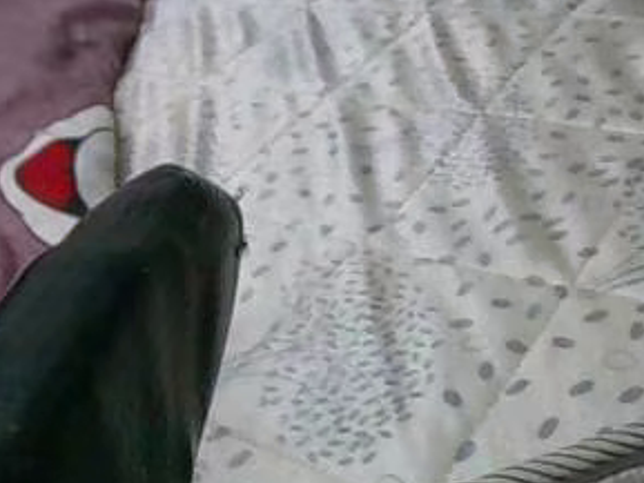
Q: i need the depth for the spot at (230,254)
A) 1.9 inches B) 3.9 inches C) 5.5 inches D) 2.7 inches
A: B
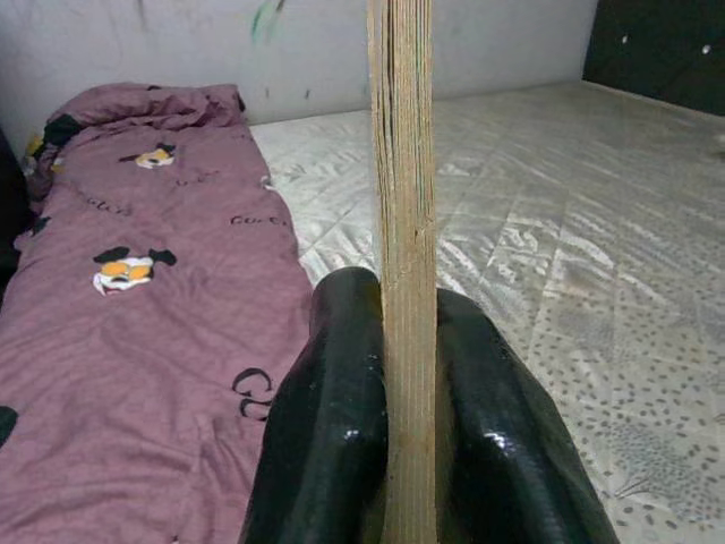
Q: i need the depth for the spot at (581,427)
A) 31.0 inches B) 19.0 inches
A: B
